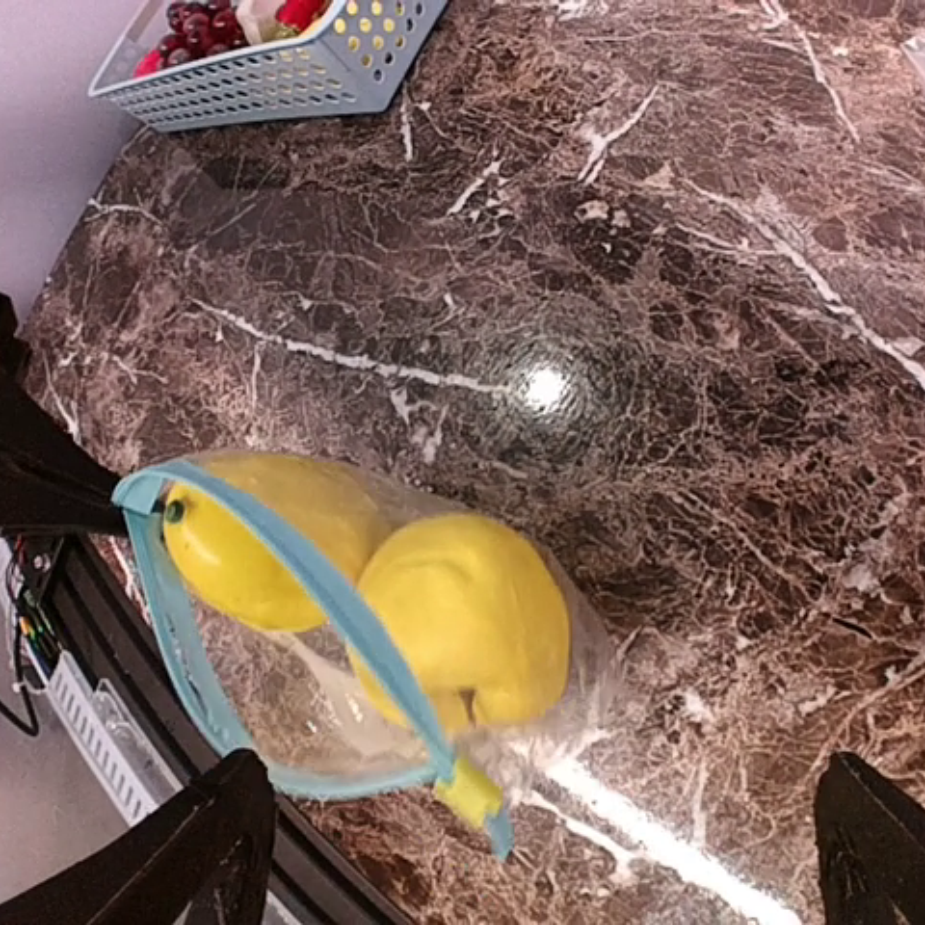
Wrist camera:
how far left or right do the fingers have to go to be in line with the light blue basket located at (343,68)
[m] It comes to 0.114 m left.
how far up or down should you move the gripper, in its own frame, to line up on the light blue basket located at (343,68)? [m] Move the gripper 0.153 m up.
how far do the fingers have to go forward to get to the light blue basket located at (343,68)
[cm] Estimated 32.0 cm.
